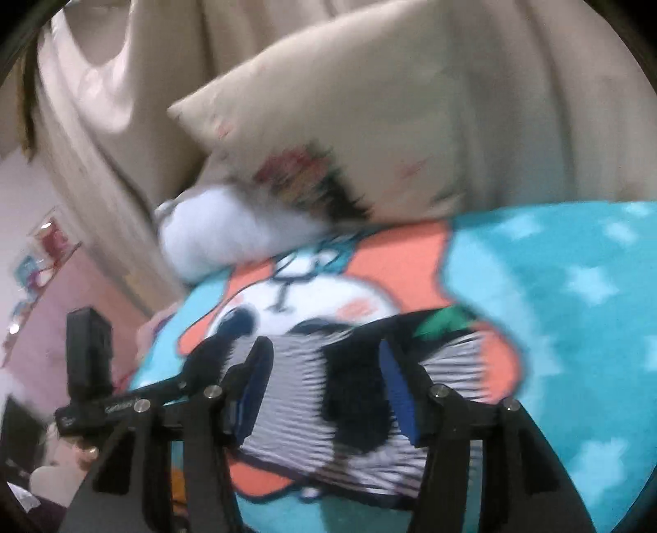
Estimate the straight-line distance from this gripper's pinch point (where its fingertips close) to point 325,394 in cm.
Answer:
9.4

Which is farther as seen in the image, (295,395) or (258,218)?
(258,218)

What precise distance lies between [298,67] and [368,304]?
25.6cm

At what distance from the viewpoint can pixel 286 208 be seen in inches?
14.76

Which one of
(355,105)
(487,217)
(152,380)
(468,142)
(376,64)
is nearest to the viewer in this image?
(376,64)

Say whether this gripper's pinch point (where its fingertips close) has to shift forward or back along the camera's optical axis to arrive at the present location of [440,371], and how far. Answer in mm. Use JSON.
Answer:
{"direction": "forward", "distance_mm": 23}

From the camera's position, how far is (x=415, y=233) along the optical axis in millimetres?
313

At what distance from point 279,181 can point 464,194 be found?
9.80 inches

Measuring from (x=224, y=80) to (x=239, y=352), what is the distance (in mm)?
331

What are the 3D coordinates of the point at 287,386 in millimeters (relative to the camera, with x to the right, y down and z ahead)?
(-37, 106, 225)

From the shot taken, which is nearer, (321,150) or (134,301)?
(321,150)

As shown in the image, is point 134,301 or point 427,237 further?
point 134,301

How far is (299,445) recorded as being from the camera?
0.585 feet

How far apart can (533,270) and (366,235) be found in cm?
23.5

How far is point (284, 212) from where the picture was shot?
0.395 meters

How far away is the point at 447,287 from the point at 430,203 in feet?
0.406

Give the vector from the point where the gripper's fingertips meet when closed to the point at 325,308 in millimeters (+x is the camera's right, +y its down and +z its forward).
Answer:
(-3, 3, 173)

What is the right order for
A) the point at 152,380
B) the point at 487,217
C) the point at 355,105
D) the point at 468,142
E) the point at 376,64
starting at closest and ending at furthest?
the point at 376,64 < the point at 355,105 < the point at 468,142 < the point at 487,217 < the point at 152,380

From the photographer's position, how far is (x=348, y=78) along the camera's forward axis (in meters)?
0.173

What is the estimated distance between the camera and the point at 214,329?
39.0cm

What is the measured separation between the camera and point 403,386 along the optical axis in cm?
8.2

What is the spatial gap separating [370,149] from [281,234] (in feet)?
0.731

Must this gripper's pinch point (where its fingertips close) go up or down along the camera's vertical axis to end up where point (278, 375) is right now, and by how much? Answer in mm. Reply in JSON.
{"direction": "down", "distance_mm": 64}

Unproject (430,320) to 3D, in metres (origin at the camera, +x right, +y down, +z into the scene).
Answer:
(0.080, 0.034, 0.181)

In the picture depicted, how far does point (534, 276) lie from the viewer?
0.604 ft

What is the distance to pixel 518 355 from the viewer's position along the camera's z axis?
0.150 meters

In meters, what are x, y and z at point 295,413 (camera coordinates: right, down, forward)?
(-0.028, 0.123, 0.201)
